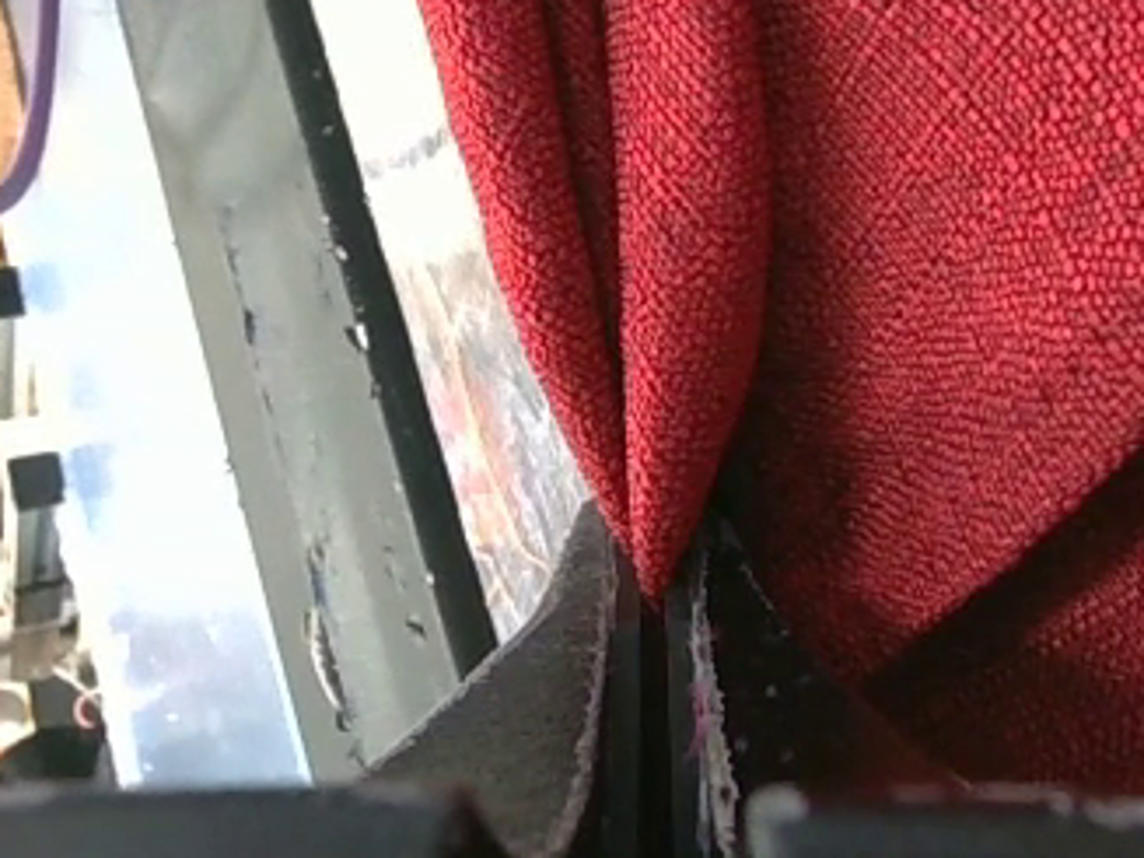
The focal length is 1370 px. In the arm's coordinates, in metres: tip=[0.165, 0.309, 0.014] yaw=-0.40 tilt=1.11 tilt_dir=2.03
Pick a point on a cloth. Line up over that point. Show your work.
Cloth: at (1121, 40)
Going straight down, the gripper lands at: (665, 541)
Offset right in the image ≈ 0.058 m
Offset up in the image ≈ 0.054 m
Image right, in the arm's axes = (cos(yaw), sin(yaw)) = (cos(-0.40), sin(-0.40)) = (0.921, -0.389)
Image up, in the arm's axes = (-sin(yaw), cos(yaw)) = (0.389, 0.921)
Move = offset right * image right + offset up * image up = 0.058 * (0.921, -0.389) + 0.054 * (0.389, 0.921) = (0.074, 0.027) m
New position = tip + move = (0.165, 0.309) + (0.074, 0.027) = (0.239, 0.336) m
Distance to move = sqrt(0.074^2 + 0.027^2) = 0.079 m
Lined up before moving (within 0.02 m)? 0.079 >= 0.02, so no
